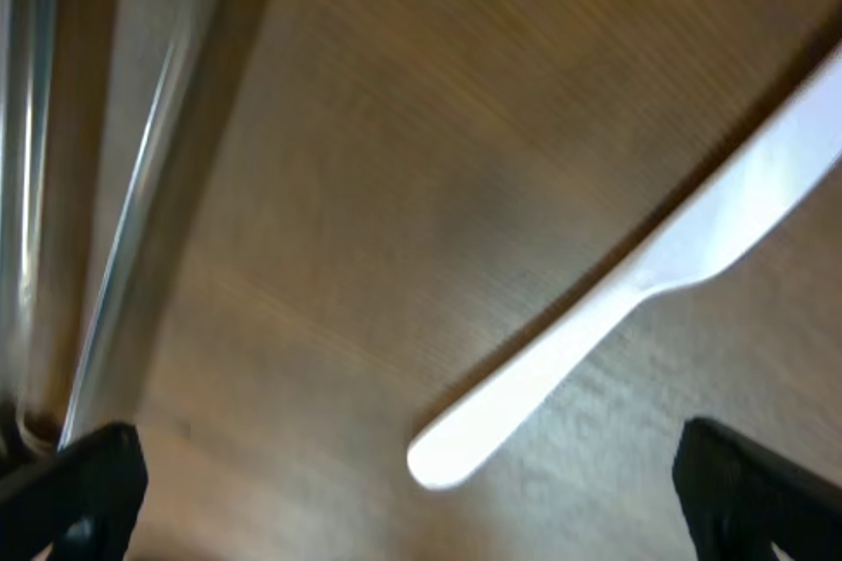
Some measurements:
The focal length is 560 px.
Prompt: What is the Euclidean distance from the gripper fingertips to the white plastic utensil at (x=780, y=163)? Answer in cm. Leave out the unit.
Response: 10.8

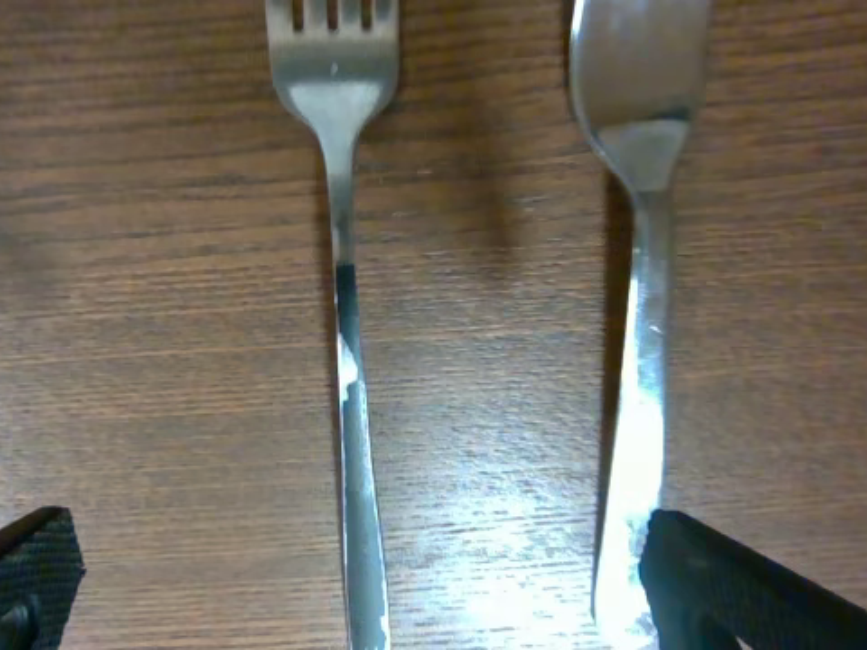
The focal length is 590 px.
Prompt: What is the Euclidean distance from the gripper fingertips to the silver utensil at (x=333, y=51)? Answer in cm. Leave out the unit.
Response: 8.9

